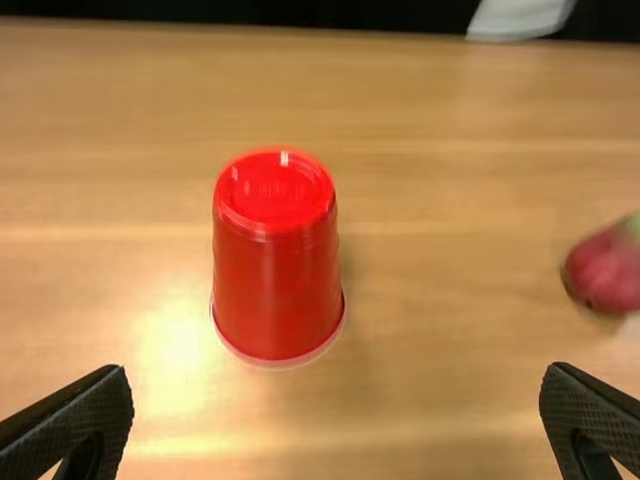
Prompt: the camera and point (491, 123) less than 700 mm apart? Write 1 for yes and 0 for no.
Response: 1

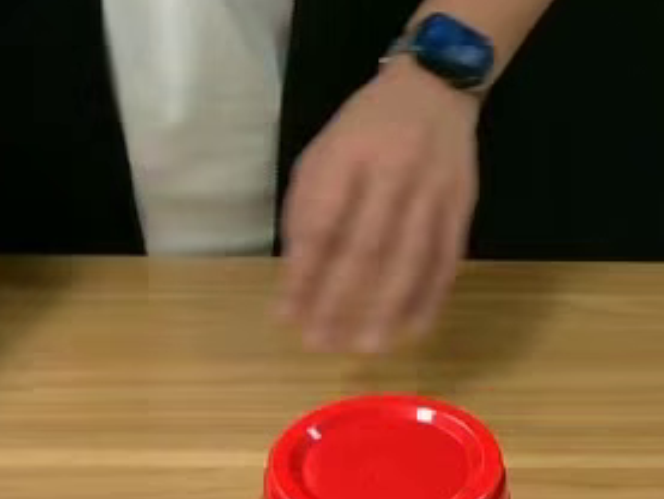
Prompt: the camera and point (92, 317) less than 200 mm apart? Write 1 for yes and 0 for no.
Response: 0

